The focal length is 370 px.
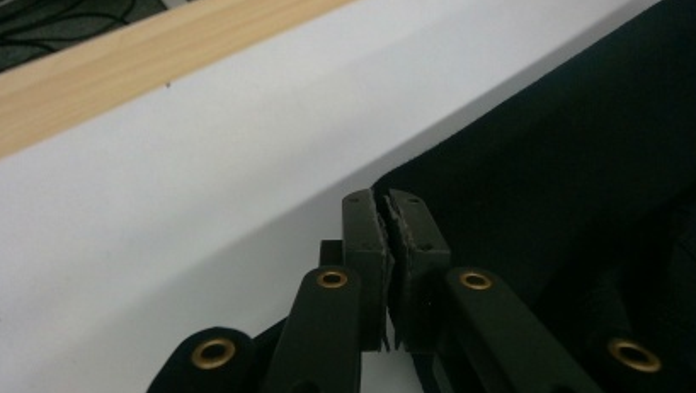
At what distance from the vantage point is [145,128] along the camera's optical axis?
234 mm

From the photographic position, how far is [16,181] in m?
0.213

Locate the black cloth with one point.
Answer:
[565, 147]

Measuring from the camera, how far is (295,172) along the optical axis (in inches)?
8.87

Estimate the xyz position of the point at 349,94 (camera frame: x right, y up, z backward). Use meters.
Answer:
(0.001, 0.070, -0.254)

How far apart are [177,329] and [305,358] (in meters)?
0.157

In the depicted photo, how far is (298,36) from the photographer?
10.85 inches

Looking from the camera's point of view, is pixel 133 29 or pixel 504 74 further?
pixel 133 29

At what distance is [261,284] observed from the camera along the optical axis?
195 mm

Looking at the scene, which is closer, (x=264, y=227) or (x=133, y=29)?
(x=264, y=227)

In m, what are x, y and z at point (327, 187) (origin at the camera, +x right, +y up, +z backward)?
(-0.012, 0.005, -0.222)

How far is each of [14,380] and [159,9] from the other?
1.415m

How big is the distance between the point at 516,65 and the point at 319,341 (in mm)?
279

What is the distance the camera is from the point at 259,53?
26.6 cm

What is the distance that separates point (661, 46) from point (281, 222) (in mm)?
276

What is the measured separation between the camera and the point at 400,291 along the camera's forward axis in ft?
0.274

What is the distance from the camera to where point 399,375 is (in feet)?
0.586
